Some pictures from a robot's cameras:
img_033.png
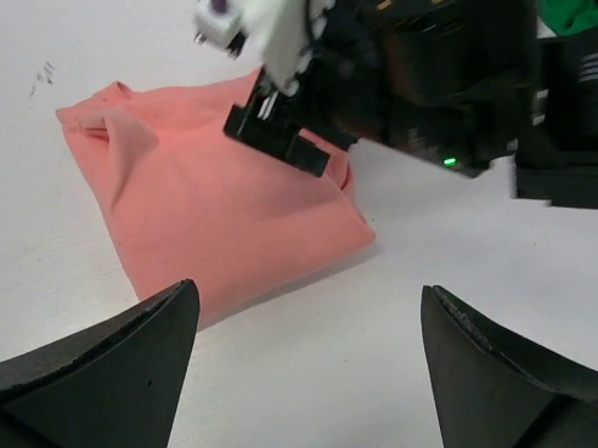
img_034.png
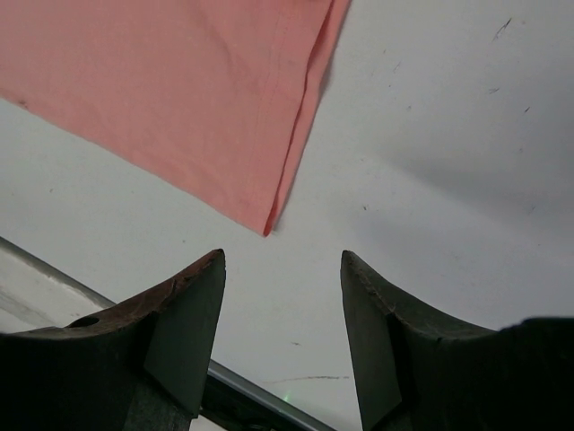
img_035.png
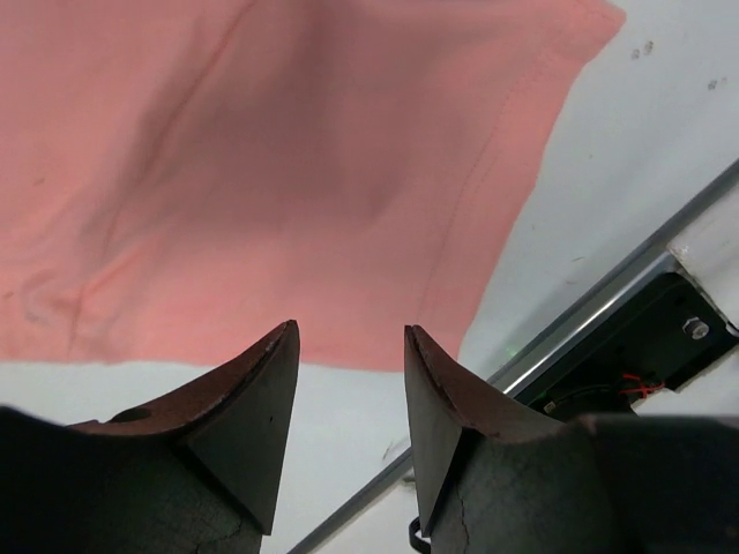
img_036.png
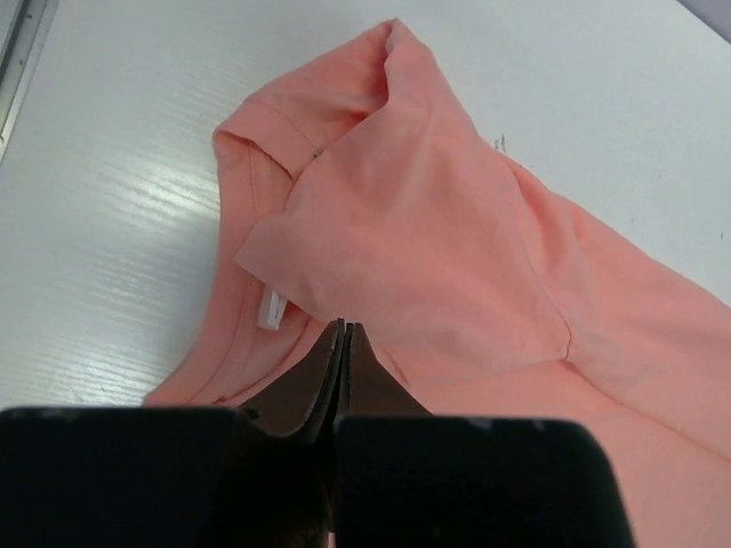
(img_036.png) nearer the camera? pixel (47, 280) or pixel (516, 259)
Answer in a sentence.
Pixel (47, 280) is nearer.
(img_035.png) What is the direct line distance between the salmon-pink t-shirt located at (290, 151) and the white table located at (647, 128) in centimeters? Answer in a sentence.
It comes to 15.0 cm.
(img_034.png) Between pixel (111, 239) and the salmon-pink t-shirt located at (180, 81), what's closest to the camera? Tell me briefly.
the salmon-pink t-shirt located at (180, 81)
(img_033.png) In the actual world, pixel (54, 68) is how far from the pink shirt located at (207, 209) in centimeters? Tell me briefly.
22.7 cm
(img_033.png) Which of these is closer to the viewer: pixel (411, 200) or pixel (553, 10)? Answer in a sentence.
Pixel (411, 200) is in front.
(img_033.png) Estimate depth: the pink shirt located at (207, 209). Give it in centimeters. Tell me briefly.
About 41.1 cm.
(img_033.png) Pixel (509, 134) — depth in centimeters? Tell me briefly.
Approximately 21.9 cm.
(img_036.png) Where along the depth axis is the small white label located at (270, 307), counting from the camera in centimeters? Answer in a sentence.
It's 24.3 cm away.
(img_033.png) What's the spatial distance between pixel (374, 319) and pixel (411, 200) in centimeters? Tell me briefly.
About 13.4 cm, straight-line.
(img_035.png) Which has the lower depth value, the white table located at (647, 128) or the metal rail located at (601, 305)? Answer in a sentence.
The closer one is the white table.
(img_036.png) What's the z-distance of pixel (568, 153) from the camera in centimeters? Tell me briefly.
About 30.7 cm.
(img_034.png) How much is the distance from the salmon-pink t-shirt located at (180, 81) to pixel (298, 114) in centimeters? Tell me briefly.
8.5 cm or so.
